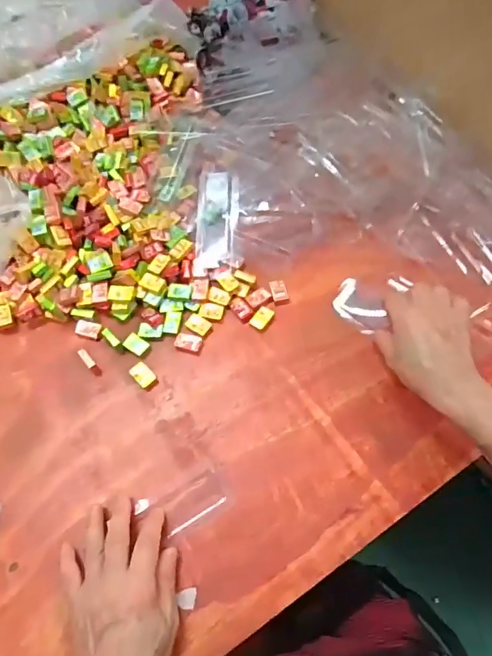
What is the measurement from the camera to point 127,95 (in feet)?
2.008

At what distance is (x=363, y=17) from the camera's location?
59.2cm

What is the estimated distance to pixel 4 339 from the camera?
18.93 inches

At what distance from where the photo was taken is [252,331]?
1.547 feet

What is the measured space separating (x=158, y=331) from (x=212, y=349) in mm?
61

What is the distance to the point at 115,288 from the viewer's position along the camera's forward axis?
474 millimetres

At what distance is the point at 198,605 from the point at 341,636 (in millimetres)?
152

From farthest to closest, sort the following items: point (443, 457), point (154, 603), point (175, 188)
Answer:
1. point (175, 188)
2. point (443, 457)
3. point (154, 603)

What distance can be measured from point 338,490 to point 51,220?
41.4cm

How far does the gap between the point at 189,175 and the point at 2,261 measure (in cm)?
24.5

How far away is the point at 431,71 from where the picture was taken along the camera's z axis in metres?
0.557

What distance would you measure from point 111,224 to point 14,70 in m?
0.249

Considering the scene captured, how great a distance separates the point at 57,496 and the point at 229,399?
0.579 ft

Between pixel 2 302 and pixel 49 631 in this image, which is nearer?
pixel 49 631

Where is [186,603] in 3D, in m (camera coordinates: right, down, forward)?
(-0.047, 0.222, 0.356)

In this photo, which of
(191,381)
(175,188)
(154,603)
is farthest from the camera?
(175,188)

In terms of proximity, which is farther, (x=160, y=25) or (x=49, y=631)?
(x=160, y=25)

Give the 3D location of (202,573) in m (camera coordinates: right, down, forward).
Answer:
(-0.036, 0.204, 0.368)

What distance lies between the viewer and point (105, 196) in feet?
1.711

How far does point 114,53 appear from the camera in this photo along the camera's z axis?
60.2cm

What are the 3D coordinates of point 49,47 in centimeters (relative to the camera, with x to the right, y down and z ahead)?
(-25.2, -35.9, 56.7)

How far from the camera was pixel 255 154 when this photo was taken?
0.532 m
